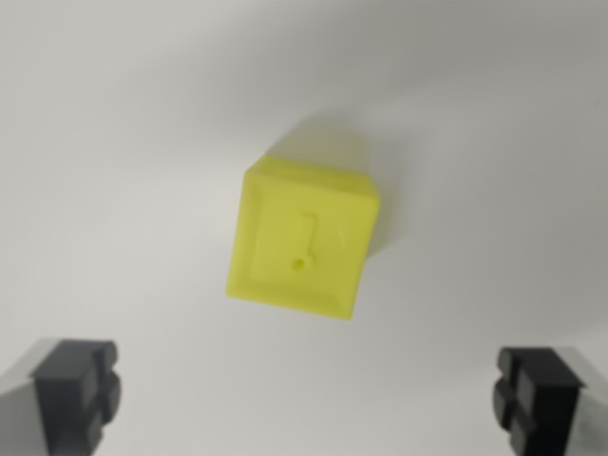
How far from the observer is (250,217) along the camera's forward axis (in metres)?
0.19

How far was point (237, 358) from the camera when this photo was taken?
266 mm

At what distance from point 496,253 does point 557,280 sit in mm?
36

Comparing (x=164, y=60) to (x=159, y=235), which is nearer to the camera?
(x=164, y=60)

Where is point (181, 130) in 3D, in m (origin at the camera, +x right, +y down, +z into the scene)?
(-0.062, -0.048, 0.232)

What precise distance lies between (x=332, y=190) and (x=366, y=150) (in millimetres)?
53

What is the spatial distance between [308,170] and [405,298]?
0.291ft

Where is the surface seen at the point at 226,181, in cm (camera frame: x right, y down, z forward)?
(-4.2, -2.4, 23.9)

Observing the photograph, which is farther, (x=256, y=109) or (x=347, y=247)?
(x=256, y=109)

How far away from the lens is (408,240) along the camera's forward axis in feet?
0.81

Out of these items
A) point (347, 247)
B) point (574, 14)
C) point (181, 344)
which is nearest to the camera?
point (347, 247)

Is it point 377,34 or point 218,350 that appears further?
point 218,350

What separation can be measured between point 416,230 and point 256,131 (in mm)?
93

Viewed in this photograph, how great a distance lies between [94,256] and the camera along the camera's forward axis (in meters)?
0.25

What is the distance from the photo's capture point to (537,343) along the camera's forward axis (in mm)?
260

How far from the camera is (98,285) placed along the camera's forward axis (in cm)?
25.5

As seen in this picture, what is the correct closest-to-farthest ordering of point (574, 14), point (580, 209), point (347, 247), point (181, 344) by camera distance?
point (347, 247)
point (574, 14)
point (580, 209)
point (181, 344)

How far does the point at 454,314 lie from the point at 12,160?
0.777 feet

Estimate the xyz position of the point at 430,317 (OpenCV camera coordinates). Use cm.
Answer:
(6.4, 4.7, 25.7)

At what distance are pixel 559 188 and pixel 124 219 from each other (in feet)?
0.71

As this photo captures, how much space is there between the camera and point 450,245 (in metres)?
0.25

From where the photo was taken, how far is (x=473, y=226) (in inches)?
9.56

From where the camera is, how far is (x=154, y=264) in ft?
0.82
